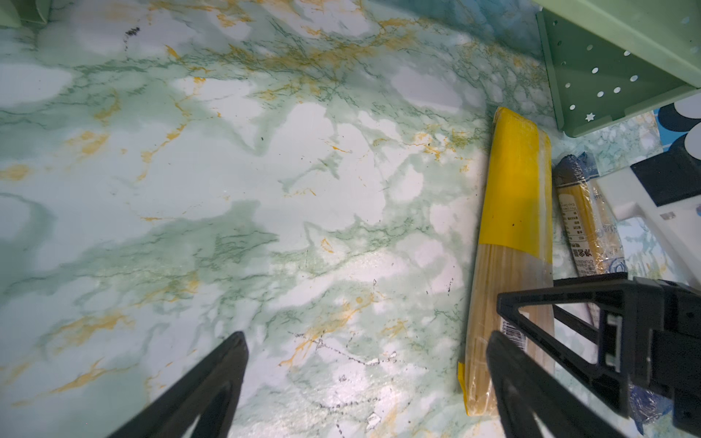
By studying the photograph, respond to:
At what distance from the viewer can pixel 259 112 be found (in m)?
0.177

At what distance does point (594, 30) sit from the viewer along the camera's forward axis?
15.2 centimetres

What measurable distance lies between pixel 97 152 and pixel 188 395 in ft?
0.478

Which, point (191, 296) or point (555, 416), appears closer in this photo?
point (555, 416)

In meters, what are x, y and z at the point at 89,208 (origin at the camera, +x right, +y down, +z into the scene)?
(-0.149, 0.003, 0.132)

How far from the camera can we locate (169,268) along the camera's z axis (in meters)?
0.142

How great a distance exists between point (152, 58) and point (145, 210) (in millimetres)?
91

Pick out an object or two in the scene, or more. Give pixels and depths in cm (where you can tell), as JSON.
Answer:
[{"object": "yellow-topped clear bag", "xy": [512, 197]}, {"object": "shelf", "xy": [599, 76], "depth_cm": 29.8}]

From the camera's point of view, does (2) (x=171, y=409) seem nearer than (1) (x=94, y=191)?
Yes

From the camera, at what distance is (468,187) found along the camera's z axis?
9.74 inches

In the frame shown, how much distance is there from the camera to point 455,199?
238 mm

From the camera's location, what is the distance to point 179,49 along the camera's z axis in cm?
16.2

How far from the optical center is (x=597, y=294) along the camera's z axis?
146 millimetres

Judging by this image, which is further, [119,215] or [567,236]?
[567,236]

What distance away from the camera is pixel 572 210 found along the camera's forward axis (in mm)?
284

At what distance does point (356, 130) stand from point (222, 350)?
167 mm

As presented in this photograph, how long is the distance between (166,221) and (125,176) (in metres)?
0.031

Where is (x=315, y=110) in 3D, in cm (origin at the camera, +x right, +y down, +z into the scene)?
(-4.0, -6.9, 19.5)
